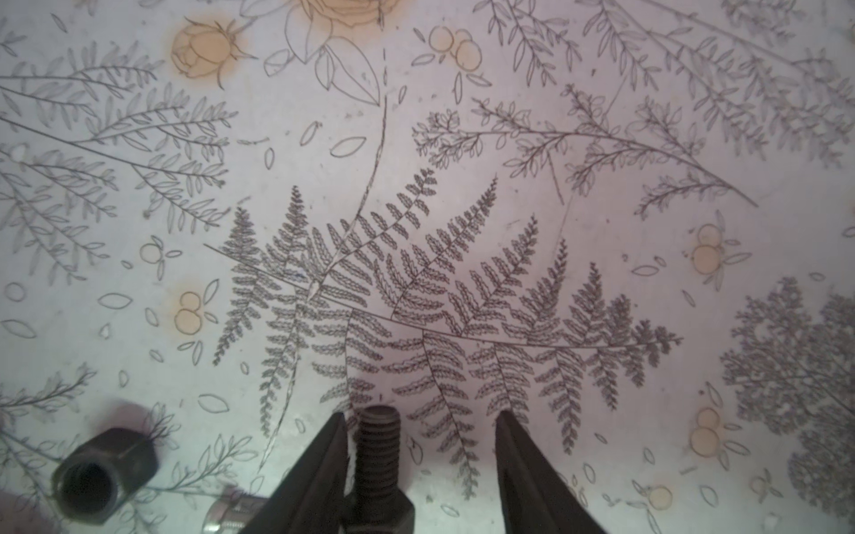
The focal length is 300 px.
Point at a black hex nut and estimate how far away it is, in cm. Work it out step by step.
Position in the image: (108, 468)
Opposite edges: (78, 446), (127, 499)
Span in the image = sqrt((127 - 78)**2 + (499 - 446)**2) = 72 px
Real span ~ 2.1 cm
Distance from the camera = focal length * real span / span in the image = 300 * 2.1 / 72 = 8.8 cm
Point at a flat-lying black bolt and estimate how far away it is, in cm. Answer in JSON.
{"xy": [381, 510], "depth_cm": 8.9}
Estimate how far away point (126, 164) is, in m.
0.100
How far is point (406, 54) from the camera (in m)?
0.103
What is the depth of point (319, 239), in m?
0.103
